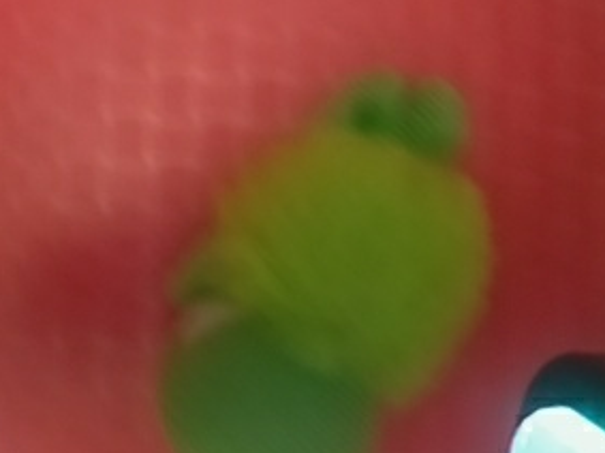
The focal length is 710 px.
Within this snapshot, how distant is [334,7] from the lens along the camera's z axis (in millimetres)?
129

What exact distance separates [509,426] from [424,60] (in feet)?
0.233

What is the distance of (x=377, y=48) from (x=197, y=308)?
59 mm

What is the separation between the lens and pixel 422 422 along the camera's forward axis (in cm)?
13.8

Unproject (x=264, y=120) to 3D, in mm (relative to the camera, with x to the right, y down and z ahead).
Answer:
(-7, -19, 129)

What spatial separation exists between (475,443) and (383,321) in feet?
0.156

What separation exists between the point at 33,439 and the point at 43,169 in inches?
1.97

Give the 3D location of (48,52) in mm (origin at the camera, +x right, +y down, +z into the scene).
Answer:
(-46, -31, 123)

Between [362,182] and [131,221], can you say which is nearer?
[362,182]

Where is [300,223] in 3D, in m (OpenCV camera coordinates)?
(0.000, 0.000, 0.105)

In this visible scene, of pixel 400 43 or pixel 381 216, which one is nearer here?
pixel 381 216

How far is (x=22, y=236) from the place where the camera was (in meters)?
0.125

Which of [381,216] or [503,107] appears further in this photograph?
[503,107]

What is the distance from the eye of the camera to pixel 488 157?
0.443 ft

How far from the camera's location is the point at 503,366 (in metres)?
0.139

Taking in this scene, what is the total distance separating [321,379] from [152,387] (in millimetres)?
41

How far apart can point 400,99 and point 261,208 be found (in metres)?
0.031

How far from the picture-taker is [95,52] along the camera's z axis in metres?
0.124

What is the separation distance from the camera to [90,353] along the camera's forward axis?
0.421ft

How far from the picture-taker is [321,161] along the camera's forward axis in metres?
0.108

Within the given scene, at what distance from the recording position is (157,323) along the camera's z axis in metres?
0.130
